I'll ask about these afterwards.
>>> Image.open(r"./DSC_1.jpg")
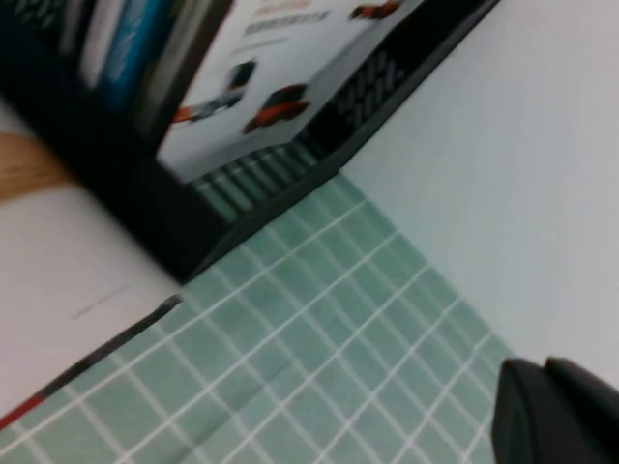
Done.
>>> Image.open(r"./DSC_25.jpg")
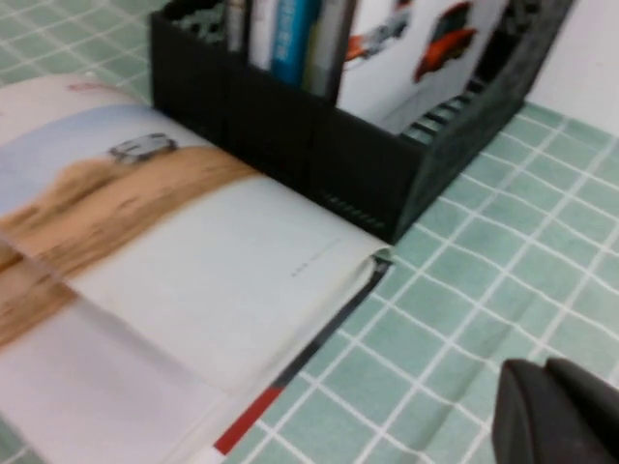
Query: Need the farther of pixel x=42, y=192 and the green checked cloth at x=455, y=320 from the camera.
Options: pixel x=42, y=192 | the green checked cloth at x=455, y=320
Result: the green checked cloth at x=455, y=320
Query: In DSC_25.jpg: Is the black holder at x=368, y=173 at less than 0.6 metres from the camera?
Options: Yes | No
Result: Yes
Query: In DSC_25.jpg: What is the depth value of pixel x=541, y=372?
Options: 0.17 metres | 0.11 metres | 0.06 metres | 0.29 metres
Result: 0.11 metres
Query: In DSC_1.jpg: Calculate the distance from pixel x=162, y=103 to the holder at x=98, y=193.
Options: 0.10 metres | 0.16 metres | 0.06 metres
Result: 0.10 metres
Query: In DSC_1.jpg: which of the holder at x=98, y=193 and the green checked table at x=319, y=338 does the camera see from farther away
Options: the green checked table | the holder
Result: the green checked table
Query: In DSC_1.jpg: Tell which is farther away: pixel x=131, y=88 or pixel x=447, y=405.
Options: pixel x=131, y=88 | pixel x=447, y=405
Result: pixel x=447, y=405
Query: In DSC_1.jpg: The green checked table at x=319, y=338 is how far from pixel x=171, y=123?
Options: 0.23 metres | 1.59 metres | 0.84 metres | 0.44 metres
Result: 0.23 metres
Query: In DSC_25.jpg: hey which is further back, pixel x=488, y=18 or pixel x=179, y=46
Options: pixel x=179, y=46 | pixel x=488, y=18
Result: pixel x=488, y=18
